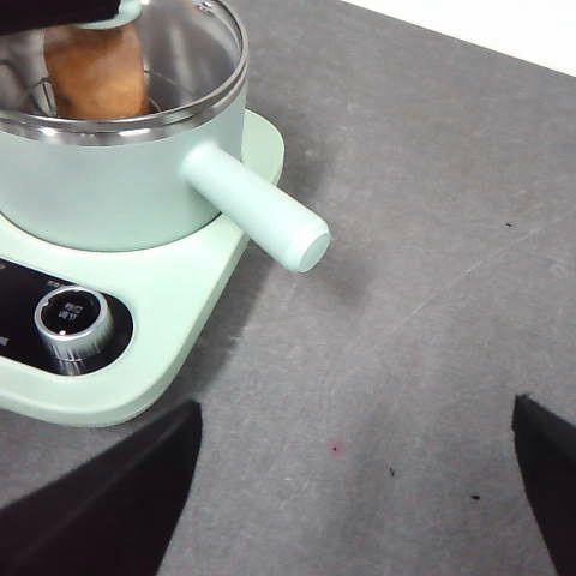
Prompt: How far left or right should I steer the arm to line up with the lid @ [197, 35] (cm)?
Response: left by 9.2 cm

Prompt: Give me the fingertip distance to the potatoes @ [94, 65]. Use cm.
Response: 25.4 cm

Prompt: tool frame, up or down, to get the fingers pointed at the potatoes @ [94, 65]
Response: up

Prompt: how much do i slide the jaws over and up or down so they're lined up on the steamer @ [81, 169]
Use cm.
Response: left by 13.4 cm; up by 2.9 cm

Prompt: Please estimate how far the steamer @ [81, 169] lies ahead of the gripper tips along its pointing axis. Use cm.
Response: 16.4 cm

